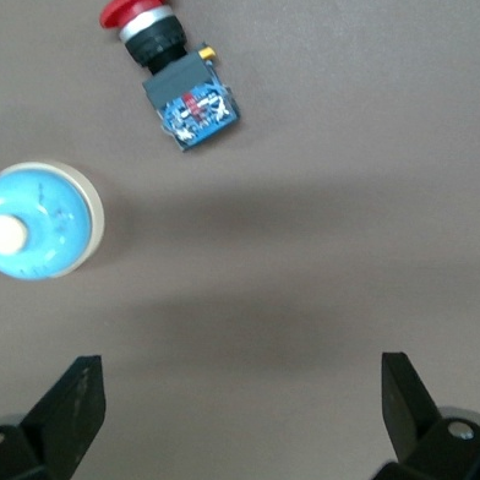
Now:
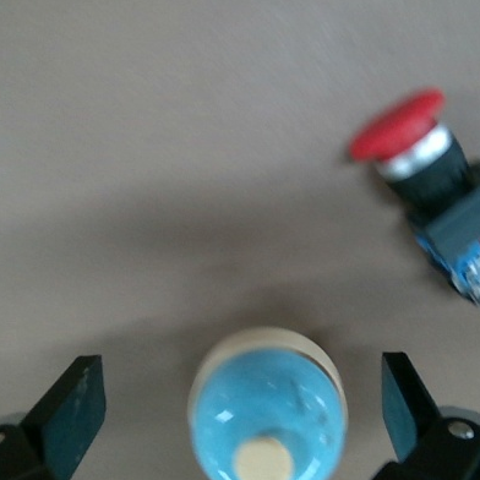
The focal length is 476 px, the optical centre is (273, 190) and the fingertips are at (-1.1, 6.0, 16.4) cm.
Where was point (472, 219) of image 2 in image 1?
[177, 79]
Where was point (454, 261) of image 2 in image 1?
[163, 110]
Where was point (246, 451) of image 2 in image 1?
out of view
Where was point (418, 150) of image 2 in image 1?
[141, 21]
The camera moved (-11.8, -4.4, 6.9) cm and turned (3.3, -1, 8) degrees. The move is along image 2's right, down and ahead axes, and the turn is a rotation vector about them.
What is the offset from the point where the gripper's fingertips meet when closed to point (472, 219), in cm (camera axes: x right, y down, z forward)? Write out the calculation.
Same point in image 1: (177, 79)
Lens distortion: small
Without the rotation = (177, 79) rotated by (-3.3, 1, -8) degrees = (174, 121)
Parallax in x = 174 - 472 = -298 px
Pixels from centre = 174 - 273 = -99 px
Depth = (focal length * move right - pixels from centre * move ahead) / parallax = (476 * (-11.8) - (-99) * 6.9) / (-298) = (-5616.8 - (-683.1)) / (-298) = -4933.7 / (-298) = 16.6 cm
Right of the camera = (x - centre x) * depth / focal length = (472 - 273) * 16.6 / 476 = 6.9 cm
Down from the camera = (y - centre y) * depth / focal length = (219 - 190) * 16.6 / 476 = 1.0 cm
Offset = (right, down, depth) - fingertips = (6.9, 1.0, 16.6) - (-1.1, 6.0, 16.4) = (8.0, -5.0, 0.2) cm
Would the fingertips close on that exact spot? no
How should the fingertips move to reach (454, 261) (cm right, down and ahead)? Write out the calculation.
Same point in image 1: (163, 110)
Lens distortion: small
Without the rotation = (163, 110) rotated by (-3.3, 1, -8) degrees = (164, 153)
Parallax in x = 164 - 454 = -290 px
Pixels from centre = 164 - 273 = -109 px
Depth = (focal length * move right - pixels from centre * move ahead) / parallax = (476 * (-11.8) - (-109) * 6.9) / (-290) = (-5616.8 - (-752.1)) / (-290) = -4864.7 / (-290) = 16.8 cm
Right of the camera = (x - centre x) * depth / focal length = (454 - 273) * 16.8 / 476 = 6.4 cm
Down from the camera = (y - centre y) * depth / focal length = (261 - 190) * 16.8 / 476 = 2.5 cm
Offset = (right, down, depth) - fingertips = (6.4, 2.5, 16.8) - (-1.1, 6.0, 16.4) = (7.5, -3.5, 0.4) cm
Would the fingertips close on that exact spot? no
